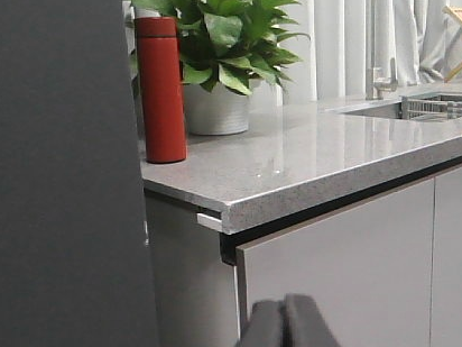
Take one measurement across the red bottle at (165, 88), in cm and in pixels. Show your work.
Physical size ≈ 6.8 cm
Edge pixels: (141, 91), (182, 87)
Apparent size = √((182 − 141)² + (91 − 87)²) = 41 px
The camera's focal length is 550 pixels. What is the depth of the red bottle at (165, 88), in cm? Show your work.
Depth = focal length × physical size ÷ apparent size = 550 × 6.8 ÷ 41 = 91.2 cm
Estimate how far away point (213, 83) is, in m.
1.125
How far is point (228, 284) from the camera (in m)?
0.755
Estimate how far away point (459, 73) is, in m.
2.363
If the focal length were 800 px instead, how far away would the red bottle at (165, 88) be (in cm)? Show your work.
Depth = focal length × physical size ÷ apparent size = 800 × 6.8 ÷ 41 = 132.7 cm
